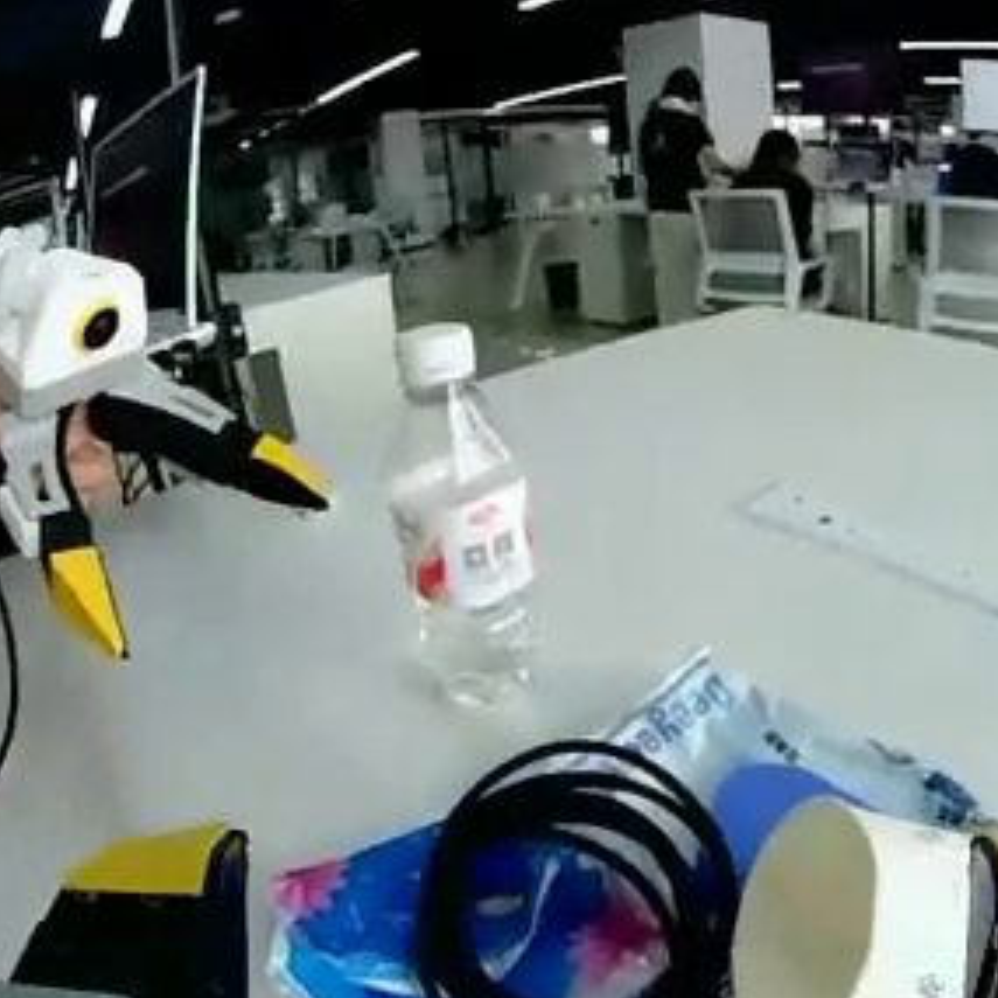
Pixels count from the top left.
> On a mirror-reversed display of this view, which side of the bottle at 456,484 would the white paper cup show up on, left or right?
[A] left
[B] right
A
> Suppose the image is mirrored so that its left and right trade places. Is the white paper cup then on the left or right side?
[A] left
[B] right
A
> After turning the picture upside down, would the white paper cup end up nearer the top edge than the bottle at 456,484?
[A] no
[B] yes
B
